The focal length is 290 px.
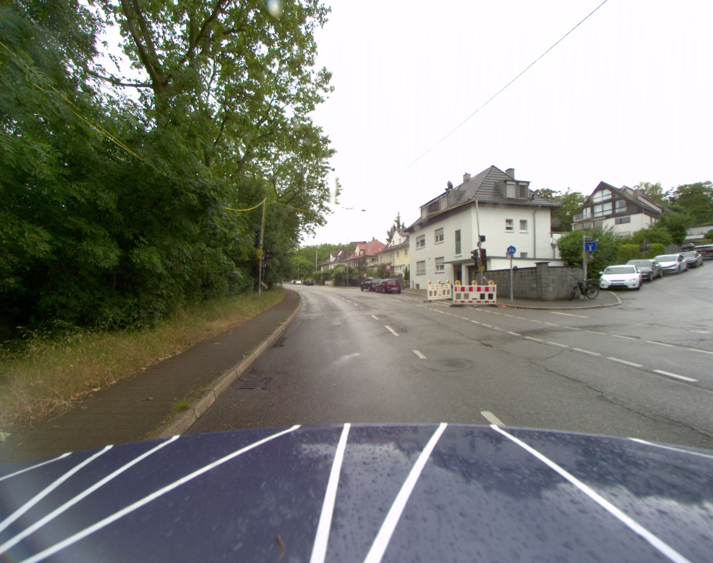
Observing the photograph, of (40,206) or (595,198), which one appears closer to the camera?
(40,206)

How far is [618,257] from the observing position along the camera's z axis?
2237cm

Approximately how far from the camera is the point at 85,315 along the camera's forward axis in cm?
561

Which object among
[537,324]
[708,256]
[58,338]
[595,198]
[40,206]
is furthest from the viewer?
[595,198]

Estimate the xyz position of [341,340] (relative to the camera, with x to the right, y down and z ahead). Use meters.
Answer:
(-0.43, 1.61, 7.70)

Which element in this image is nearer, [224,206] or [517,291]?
[224,206]

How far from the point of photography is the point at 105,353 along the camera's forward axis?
171 inches

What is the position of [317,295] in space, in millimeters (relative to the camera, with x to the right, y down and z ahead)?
(-3944, 1405, 28332)

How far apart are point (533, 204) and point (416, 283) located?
46.7 ft

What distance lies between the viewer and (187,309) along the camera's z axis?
30.9 ft

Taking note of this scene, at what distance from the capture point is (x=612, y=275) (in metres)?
18.4

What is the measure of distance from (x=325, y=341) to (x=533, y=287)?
12531 millimetres

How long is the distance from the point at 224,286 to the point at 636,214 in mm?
65123

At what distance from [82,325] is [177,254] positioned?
2.45m

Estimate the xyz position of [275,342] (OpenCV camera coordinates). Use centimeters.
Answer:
(-217, 163, 754)

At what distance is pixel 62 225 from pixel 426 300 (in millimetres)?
17754

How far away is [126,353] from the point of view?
4935 millimetres

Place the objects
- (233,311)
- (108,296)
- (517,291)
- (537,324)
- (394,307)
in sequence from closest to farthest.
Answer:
(108,296), (537,324), (233,311), (394,307), (517,291)

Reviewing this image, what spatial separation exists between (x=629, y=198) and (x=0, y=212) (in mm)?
69797

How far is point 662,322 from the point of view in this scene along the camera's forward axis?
9194 millimetres

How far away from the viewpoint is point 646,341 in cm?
692

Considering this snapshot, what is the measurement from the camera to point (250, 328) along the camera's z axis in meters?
8.89

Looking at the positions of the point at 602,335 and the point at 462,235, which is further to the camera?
the point at 462,235
